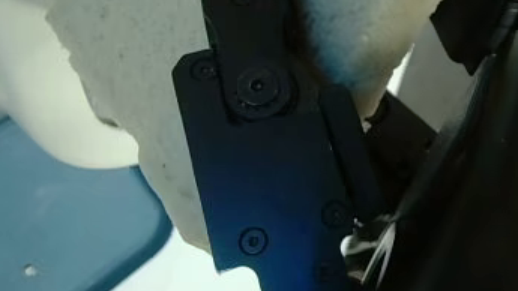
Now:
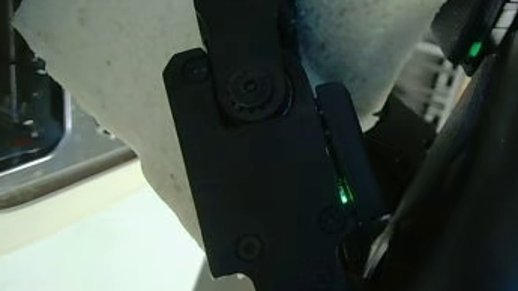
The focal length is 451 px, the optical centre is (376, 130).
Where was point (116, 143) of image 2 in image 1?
hidden
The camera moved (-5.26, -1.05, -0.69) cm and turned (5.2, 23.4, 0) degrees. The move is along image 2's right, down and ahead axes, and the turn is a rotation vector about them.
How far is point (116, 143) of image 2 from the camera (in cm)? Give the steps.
Match in image 1: hidden, so can't triangulate
Estimated depth ≈ 17.2 cm
